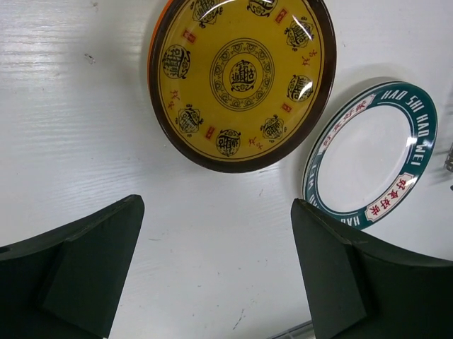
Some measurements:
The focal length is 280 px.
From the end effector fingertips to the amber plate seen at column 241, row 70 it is 0.116m.
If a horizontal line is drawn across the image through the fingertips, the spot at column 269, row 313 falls below it.
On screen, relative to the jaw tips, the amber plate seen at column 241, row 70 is higher.
